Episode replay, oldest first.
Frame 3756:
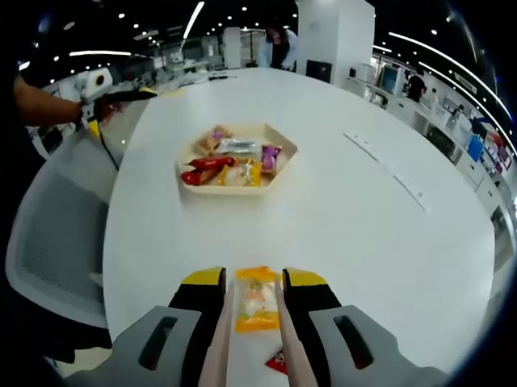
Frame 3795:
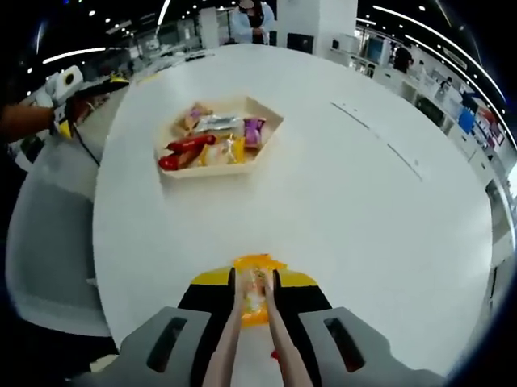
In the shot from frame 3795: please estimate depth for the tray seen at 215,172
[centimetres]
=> 20.9 centimeters.
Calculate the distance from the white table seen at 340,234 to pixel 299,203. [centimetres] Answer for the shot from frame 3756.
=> 7.6 centimeters.
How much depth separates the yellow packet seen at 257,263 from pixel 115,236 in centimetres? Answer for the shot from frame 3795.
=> 4.0 centimeters.
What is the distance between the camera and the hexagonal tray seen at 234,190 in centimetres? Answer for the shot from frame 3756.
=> 22.8 centimeters.
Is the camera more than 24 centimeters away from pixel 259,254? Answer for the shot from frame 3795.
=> No.
